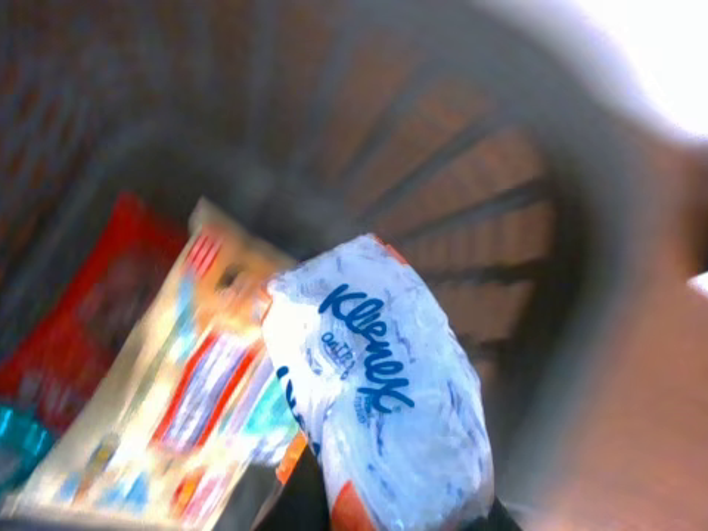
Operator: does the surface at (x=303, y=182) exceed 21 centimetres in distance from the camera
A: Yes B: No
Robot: A
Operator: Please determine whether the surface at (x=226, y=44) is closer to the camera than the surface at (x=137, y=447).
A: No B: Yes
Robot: A
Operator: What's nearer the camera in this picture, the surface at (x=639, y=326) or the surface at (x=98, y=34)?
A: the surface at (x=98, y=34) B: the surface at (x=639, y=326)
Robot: A
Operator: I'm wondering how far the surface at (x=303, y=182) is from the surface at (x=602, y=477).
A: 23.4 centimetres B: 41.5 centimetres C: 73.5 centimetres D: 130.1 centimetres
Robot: B
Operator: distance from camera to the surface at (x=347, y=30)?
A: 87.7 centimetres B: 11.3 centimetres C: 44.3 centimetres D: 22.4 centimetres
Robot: C
